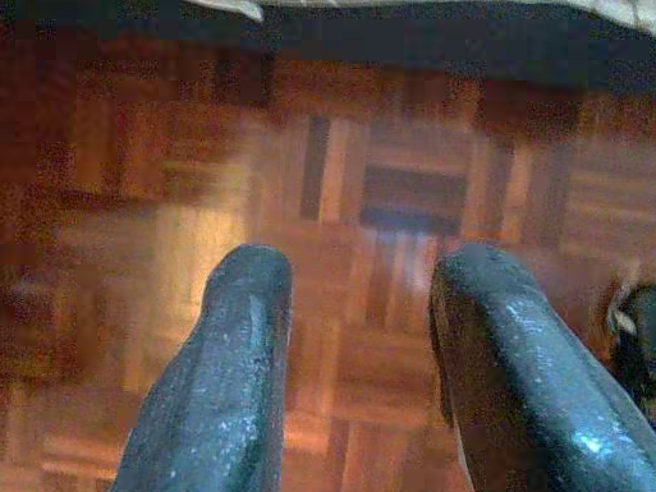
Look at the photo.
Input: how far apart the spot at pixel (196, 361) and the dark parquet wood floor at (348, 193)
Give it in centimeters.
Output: 61.0
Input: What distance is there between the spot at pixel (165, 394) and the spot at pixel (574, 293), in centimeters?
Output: 69.6
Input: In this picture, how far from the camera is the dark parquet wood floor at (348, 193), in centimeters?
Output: 66.5
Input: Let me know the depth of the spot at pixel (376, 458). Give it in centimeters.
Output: 69.0
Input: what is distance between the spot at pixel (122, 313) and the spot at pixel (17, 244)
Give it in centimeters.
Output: 17.0
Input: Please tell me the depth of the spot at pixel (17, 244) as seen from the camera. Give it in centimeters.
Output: 68.8
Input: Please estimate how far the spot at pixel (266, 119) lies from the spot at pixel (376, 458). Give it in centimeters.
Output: 47.0
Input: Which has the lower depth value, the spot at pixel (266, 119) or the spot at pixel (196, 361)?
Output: spot at pixel (196, 361)
